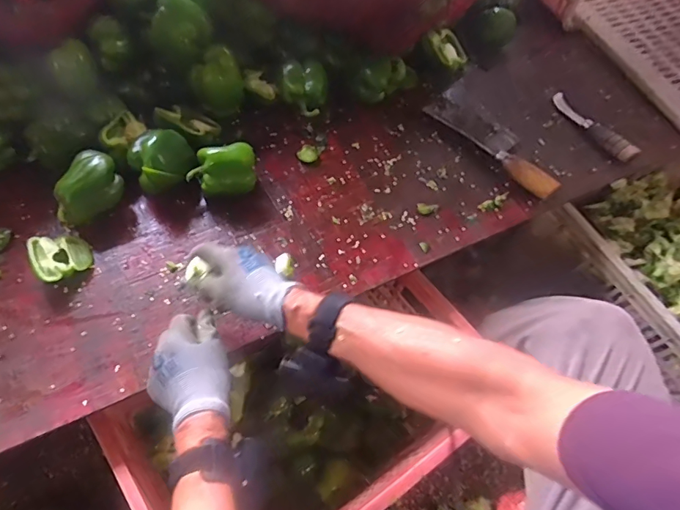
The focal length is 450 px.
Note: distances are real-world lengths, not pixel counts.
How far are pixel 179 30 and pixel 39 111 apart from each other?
23.4 centimetres

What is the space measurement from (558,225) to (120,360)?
74.9 cm

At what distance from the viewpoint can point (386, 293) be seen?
2.677ft

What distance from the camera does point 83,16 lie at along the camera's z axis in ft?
2.094

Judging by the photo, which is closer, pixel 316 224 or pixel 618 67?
pixel 316 224

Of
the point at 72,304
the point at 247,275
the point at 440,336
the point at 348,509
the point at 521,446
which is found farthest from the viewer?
the point at 348,509

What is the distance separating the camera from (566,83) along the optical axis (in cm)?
88.1

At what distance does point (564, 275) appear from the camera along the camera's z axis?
2.908 ft

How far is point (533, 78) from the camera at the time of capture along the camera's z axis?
88.8 centimetres

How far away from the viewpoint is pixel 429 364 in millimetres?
388

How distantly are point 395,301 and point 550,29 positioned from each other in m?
0.613

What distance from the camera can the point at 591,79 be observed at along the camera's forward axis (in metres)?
0.890

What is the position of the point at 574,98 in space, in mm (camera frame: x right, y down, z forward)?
(392, -264, 865)

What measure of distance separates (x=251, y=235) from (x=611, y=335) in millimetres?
464

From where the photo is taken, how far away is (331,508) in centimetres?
64.7

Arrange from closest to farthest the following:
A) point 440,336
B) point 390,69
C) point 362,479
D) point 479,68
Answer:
point 440,336
point 362,479
point 390,69
point 479,68

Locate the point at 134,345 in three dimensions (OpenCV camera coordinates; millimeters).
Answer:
(-255, 112, 512)

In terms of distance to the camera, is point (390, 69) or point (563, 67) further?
point (563, 67)

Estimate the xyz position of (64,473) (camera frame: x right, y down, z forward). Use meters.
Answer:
(-0.496, 0.395, 0.712)

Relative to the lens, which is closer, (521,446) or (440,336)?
(521,446)

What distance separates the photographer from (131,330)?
0.523 meters

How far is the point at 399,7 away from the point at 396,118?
16.6 cm

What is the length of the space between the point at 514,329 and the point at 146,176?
562 millimetres
